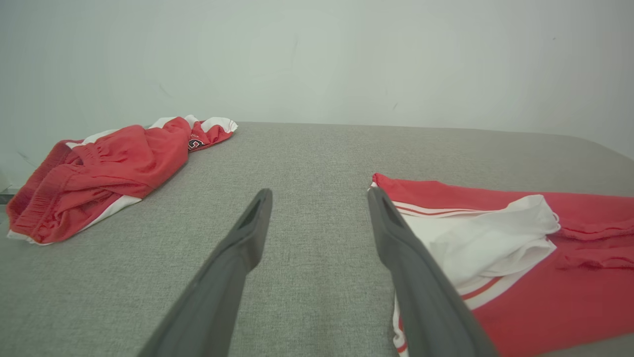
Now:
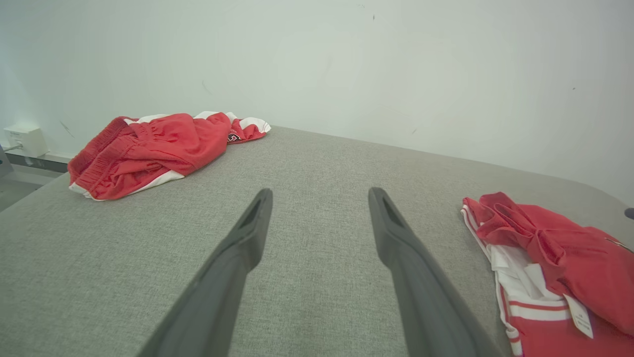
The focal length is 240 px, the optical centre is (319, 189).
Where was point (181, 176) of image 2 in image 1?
[138, 200]
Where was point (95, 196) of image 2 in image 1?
[39, 241]
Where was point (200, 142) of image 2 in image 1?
[155, 156]
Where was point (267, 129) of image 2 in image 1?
[234, 127]
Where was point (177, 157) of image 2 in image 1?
[126, 179]
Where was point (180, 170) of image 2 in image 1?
[134, 194]
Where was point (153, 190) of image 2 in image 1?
[106, 222]
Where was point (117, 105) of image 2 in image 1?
[72, 124]
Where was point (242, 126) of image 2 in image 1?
[205, 128]
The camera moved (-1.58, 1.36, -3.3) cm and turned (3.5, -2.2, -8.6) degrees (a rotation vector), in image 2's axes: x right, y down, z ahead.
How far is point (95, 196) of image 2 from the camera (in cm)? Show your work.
Match in image 1: (39, 241)
Lens distortion: too large to triangulate
Depth by eye ~ 24.2 cm
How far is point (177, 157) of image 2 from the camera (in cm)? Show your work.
Match in image 1: (126, 179)
Lens distortion: too large to triangulate
Depth by eye ~ 27.3 cm
